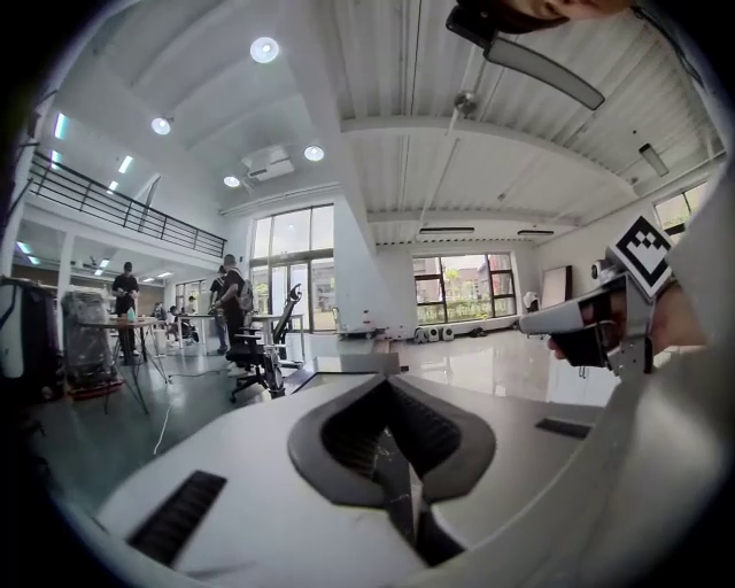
Is the spot at pixel (272, 285) located more distant from the camera compared to the spot at pixel (324, 346)? Yes or no?
Answer:
Yes.
Is the spot at pixel (497, 198) located more distant from the camera compared to the spot at pixel (399, 271)? Yes or no?
Answer:
No.
Is the spot at pixel (393, 149) located more distant from the camera compared to the spot at pixel (348, 327)? Yes or no?
Answer:
No.
From where this photo was taken, how far away is the spot at pixel (309, 323)?
Answer:
15.7 feet.
Find the real distance, not the image one, between the spot at pixel (393, 149) and the spot at pixel (399, 271).
Answer:
10.4 feet.
Using depth, how far is the spot at pixel (348, 327) from the spot at pixel (324, 346)?
Answer:
3.6 feet.
